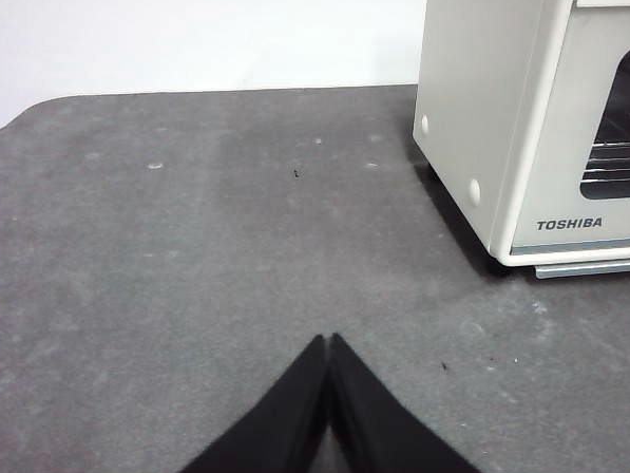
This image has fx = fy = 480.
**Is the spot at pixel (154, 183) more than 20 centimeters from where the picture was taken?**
Yes.

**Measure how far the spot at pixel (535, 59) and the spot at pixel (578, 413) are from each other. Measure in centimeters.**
Roughly 18.0 centimeters.

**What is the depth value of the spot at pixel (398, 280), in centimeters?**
Roughly 33.4 centimeters.

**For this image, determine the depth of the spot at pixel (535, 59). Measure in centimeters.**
Roughly 23.5 centimeters.

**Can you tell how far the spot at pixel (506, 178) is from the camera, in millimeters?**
Roughly 277 millimeters.

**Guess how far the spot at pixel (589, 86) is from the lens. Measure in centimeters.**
Roughly 23.8 centimeters.

